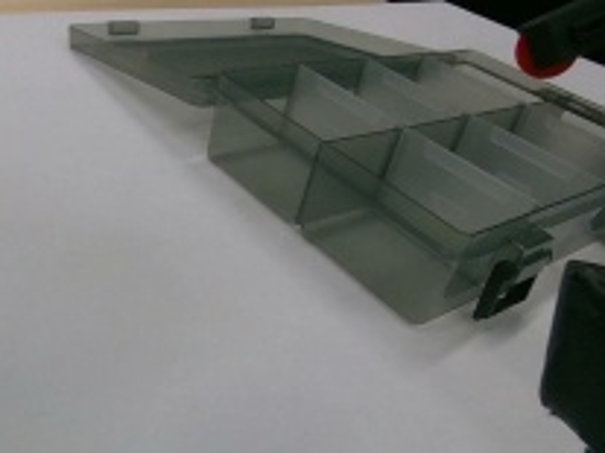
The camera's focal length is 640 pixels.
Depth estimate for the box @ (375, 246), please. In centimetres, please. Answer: 23.6 cm
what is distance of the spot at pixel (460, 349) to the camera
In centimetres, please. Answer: 22.9 cm
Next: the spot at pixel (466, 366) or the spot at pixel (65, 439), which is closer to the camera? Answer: the spot at pixel (65, 439)
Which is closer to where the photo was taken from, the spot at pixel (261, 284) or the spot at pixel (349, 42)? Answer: the spot at pixel (261, 284)
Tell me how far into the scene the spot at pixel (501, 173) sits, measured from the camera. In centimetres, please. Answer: 30.1 cm
